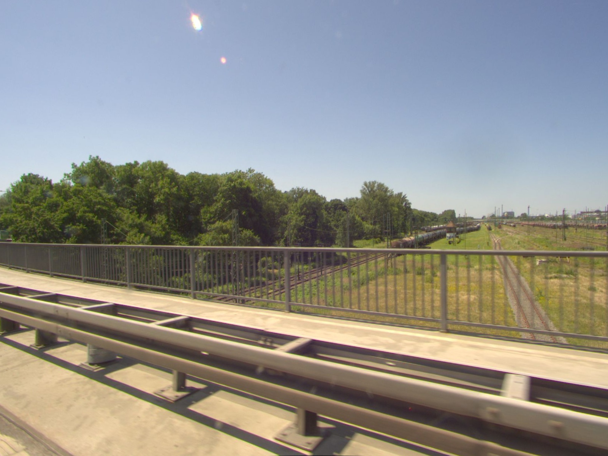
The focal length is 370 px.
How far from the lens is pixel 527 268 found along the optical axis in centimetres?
7440

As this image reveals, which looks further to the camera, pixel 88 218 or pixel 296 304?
pixel 88 218

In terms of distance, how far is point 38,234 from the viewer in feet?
171

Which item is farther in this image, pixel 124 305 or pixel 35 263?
pixel 35 263

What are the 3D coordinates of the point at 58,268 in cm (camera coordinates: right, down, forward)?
(-726, 116, 1130)

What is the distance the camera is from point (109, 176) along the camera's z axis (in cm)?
7675

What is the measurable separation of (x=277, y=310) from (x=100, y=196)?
42.9 m

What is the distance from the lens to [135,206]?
248ft

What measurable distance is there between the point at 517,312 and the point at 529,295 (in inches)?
464

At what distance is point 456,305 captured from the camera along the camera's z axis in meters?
42.2

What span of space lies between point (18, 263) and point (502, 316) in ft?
129

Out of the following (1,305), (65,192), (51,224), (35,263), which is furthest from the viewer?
(65,192)

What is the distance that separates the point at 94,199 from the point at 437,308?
185 ft

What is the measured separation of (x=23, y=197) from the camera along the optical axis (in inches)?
2397

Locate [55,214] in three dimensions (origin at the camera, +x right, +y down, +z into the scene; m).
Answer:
(-36.87, -1.87, 56.68)

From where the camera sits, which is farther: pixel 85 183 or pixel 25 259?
pixel 85 183

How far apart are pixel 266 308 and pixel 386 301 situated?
48.4 ft

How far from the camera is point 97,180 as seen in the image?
77.9 meters

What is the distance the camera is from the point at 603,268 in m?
70.0

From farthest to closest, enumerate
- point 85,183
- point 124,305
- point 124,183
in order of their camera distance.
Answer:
point 124,183 > point 85,183 > point 124,305

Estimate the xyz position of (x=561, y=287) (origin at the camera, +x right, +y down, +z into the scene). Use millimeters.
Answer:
(36819, 8172, 52023)

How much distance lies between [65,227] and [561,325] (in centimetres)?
6378

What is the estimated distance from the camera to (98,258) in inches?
382
